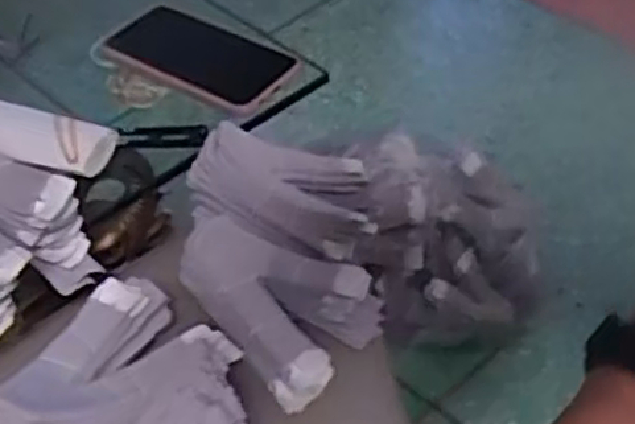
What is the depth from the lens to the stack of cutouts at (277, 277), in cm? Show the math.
Edge pixels: (286, 147), (286, 412)
True span parallel to the image plane ≈ 18.1 cm
Span in the image = 412 − 147 = 265 px
Focal length ≈ 890 px
Distance = focal length × true span ÷ span in the image = 890 × 18.1 ÷ 265 = 60.8 cm
